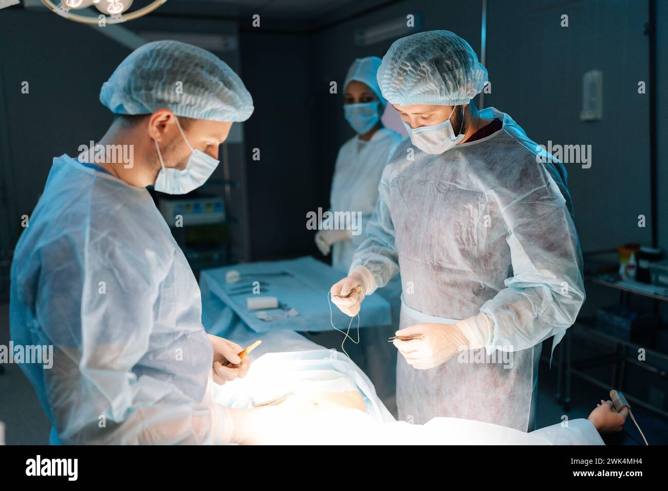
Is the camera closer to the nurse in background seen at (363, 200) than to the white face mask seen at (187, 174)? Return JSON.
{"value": false}
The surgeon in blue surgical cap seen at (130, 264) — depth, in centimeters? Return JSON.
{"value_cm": 142.8}
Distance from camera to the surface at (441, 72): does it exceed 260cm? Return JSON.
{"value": false}
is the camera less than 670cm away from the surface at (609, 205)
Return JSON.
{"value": true}
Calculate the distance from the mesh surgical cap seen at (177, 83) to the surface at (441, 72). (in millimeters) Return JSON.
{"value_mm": 580}
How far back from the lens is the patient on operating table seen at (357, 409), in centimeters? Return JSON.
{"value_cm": 172.2}
